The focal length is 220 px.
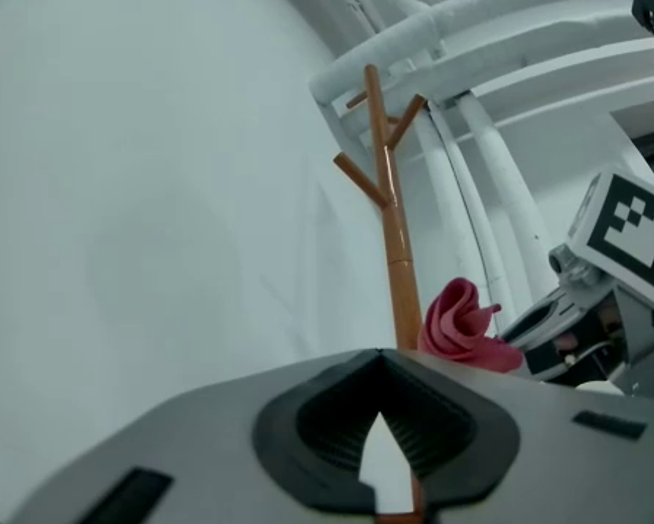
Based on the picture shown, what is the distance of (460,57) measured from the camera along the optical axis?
46.6cm

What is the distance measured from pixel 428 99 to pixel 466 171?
1.078ft

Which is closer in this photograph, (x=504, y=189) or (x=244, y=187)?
(x=244, y=187)

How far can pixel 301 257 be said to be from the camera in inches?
18.34

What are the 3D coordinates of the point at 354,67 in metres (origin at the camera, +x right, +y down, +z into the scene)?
(0.058, -0.630, 0.562)

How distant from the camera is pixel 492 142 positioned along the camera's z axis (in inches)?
18.91

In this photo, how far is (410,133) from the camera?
2.664 ft

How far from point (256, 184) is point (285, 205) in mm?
77

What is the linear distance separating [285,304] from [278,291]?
27 mm

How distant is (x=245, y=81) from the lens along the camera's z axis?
42.7 cm

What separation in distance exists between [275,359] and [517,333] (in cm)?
33.8

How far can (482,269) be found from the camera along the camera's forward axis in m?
0.468

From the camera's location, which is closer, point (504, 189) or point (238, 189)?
point (238, 189)

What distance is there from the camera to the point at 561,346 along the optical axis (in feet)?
0.301

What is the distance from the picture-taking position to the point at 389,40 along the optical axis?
0.468m

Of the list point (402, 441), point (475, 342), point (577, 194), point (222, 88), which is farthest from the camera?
point (577, 194)

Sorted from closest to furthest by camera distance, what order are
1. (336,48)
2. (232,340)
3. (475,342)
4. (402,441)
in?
1. (402,441)
2. (475,342)
3. (232,340)
4. (336,48)

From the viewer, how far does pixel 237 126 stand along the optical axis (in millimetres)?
395

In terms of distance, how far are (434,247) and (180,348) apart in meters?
0.791

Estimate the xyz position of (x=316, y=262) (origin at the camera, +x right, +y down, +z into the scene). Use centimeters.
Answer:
(-2.5, 0.0, 49.9)

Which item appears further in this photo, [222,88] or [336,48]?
[336,48]

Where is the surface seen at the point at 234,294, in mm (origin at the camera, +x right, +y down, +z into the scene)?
(-139, 49, 331)

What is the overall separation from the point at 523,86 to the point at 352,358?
1.122 m
